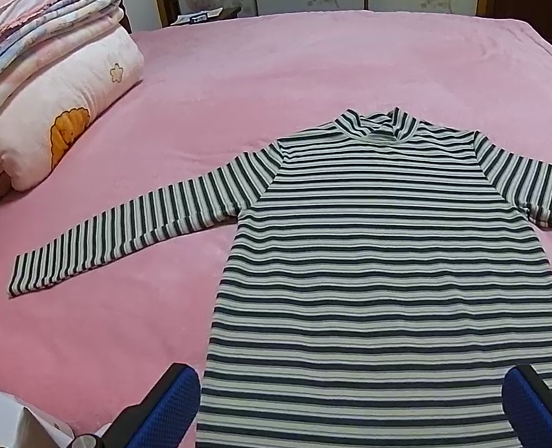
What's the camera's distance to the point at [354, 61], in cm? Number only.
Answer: 96.4
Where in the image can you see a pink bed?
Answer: [349, 64]
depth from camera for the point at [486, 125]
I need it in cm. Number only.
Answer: 63.0
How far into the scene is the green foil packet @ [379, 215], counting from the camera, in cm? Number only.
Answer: Not in frame.
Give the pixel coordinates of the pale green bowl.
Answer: Not visible.
